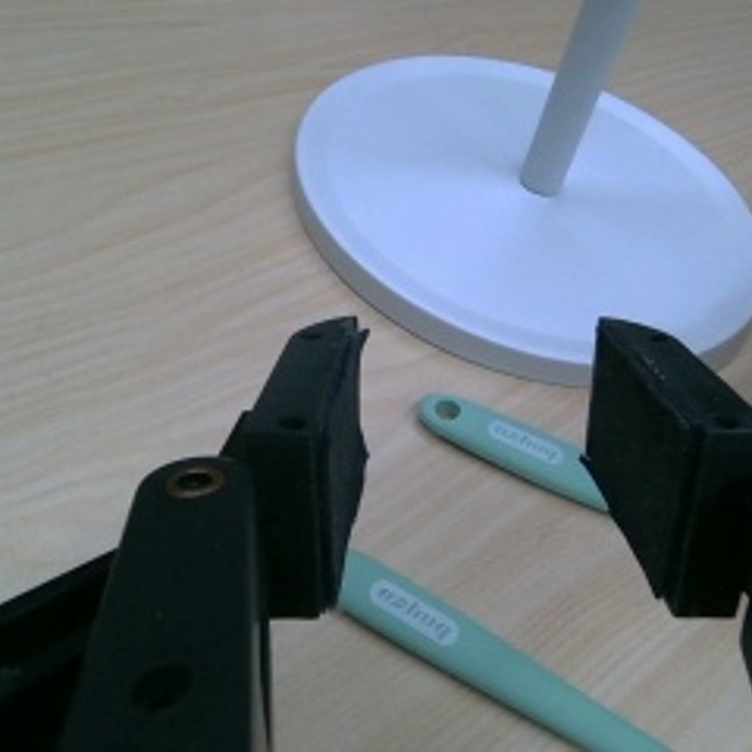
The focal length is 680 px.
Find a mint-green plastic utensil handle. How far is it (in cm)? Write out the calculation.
Pixel: (402, 612)
Edges: (484, 690), (511, 647)
Span in pixels = sqrt((511 - 484)^2 + (690 - 647)^2) = 51 px
Actual span: about 1.2 cm
Distance = focal length * actual span / span in pixels = 680 * 1.2 / 51 = 16.0 cm
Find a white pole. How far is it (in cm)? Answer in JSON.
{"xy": [587, 86], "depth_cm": 25.8}
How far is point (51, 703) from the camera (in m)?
0.06
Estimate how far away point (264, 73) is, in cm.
32.6
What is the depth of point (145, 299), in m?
0.22
